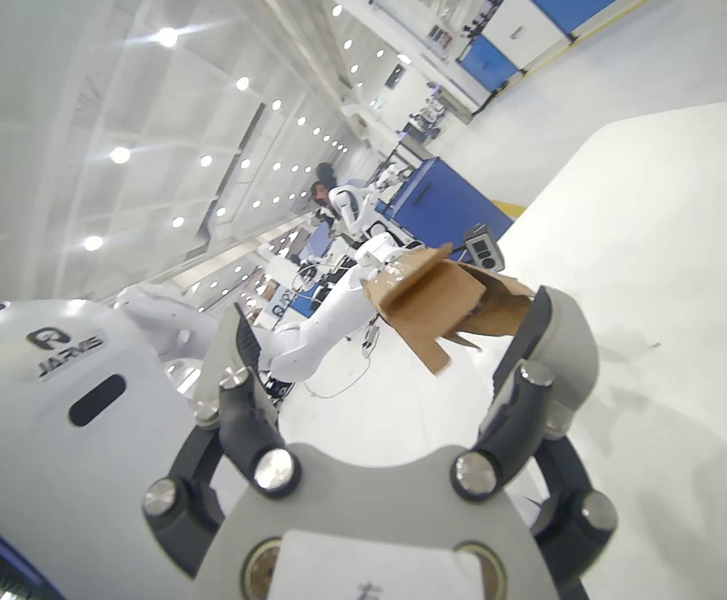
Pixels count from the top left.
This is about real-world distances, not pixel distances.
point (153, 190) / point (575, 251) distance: 18.7 ft
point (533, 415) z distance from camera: 0.2 ft
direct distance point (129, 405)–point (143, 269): 20.5 ft
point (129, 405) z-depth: 0.9 ft
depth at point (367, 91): 19.3 ft
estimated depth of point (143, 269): 16.3 ft
